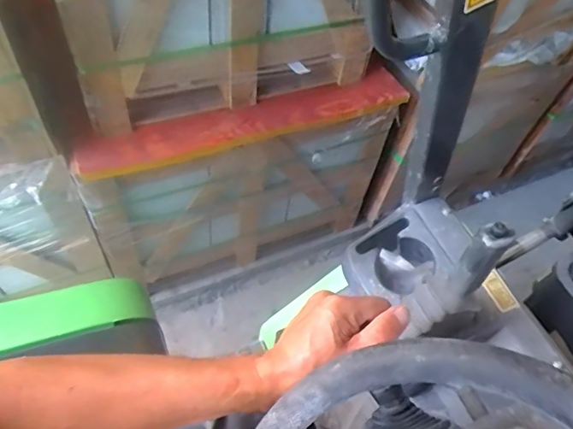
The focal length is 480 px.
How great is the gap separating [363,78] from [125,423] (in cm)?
142.3

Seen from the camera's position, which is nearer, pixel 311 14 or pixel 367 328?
pixel 367 328

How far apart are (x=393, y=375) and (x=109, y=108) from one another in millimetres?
1200

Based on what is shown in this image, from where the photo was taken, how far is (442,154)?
71.0 cm

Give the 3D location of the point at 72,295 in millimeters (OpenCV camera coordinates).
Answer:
(-348, 131, 781)

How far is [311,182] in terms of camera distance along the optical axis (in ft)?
5.89

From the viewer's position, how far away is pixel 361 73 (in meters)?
1.57

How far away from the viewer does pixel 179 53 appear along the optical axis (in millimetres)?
1247

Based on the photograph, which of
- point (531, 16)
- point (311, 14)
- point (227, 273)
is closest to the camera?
point (311, 14)

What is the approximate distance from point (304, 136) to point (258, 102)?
0.18 meters

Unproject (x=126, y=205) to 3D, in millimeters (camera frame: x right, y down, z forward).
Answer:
(-494, -28, 1482)

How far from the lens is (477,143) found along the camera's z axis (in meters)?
2.12

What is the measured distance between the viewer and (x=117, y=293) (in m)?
0.81

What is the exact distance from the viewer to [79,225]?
4.982 feet

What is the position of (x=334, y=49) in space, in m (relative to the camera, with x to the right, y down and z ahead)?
(0.148, -0.505, 1.475)

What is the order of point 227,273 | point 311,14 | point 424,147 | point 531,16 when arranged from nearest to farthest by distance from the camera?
point 424,147
point 311,14
point 531,16
point 227,273

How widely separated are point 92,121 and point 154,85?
19.5cm

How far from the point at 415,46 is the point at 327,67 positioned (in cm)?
106.2

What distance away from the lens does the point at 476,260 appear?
54.4 cm

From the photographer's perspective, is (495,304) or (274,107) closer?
(495,304)

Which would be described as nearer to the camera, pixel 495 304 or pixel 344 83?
pixel 495 304

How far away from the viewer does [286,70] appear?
4.740ft

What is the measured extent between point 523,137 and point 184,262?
1677 millimetres
